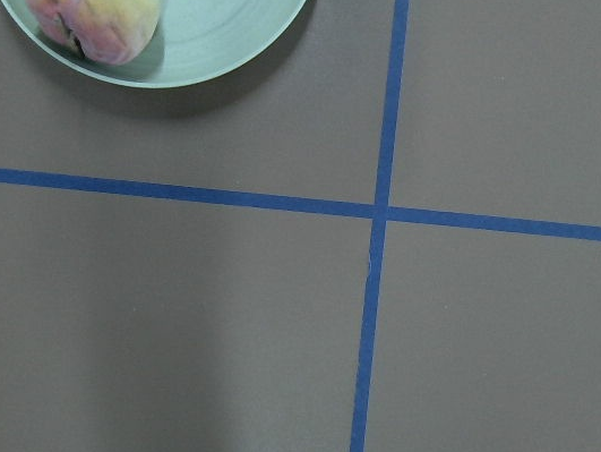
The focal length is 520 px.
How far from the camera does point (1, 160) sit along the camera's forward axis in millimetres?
360

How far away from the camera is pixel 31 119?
0.361 metres

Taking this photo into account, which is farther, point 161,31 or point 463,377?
point 463,377

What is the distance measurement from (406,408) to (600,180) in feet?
0.716

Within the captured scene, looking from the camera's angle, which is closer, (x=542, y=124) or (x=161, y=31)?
(x=161, y=31)

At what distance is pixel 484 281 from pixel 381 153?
12.0cm

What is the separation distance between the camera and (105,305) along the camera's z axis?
1.200ft

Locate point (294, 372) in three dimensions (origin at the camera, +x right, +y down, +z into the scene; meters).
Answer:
(-0.004, 0.106, 0.376)

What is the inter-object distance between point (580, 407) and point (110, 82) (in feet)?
1.329

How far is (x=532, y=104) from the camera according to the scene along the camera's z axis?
0.386m

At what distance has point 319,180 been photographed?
376 millimetres

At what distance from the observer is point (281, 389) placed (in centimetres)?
37.5

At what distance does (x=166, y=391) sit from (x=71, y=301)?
0.093 m

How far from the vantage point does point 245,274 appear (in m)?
0.373

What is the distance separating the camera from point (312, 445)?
37.7cm

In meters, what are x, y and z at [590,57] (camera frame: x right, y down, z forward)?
(0.210, -0.122, 0.389)

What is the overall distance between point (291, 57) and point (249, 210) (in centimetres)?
11.3

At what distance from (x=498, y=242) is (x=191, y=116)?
23.9 centimetres

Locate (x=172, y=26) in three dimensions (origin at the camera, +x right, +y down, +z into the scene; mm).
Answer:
(-88, -137, 359)

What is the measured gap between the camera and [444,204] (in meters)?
0.383
